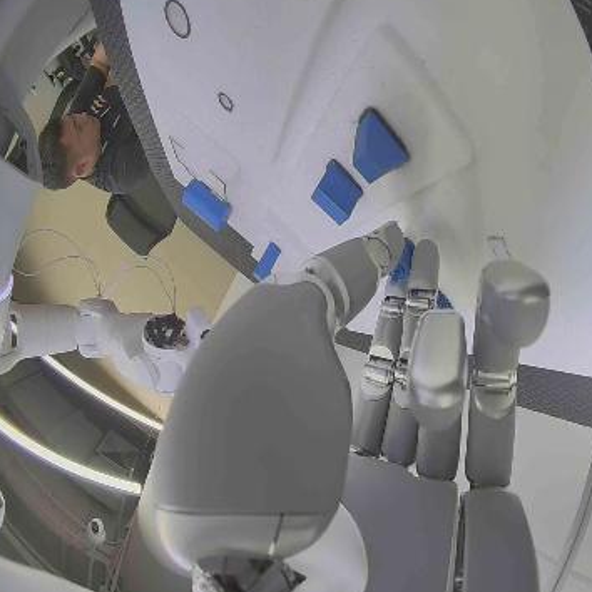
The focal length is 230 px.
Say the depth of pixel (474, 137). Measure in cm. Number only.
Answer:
6.1
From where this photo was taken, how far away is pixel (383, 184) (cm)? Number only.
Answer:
10.2
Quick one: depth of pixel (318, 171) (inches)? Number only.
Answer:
5.0
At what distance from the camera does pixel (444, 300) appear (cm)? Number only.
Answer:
13.8
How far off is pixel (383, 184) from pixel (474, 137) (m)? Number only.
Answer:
0.046
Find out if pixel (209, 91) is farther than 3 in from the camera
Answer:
Yes.
